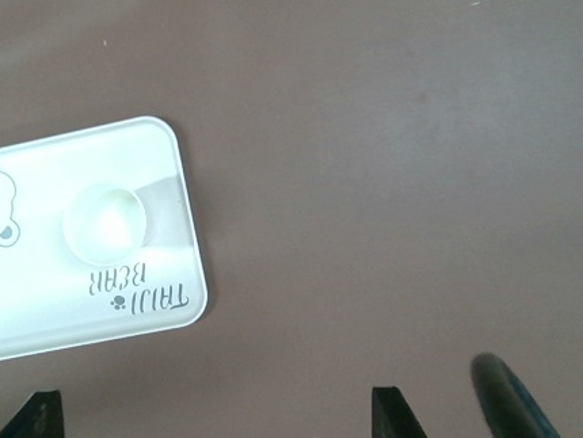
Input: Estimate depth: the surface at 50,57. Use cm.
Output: roughly 54.2 cm
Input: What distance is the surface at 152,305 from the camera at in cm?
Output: roughly 54.7 cm
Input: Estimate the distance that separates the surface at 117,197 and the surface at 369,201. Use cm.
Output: roughly 26.4 cm
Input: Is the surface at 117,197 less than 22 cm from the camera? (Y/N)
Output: N
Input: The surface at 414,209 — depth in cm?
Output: roughly 54.6 cm
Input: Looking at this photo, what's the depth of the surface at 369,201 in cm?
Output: roughly 54.6 cm
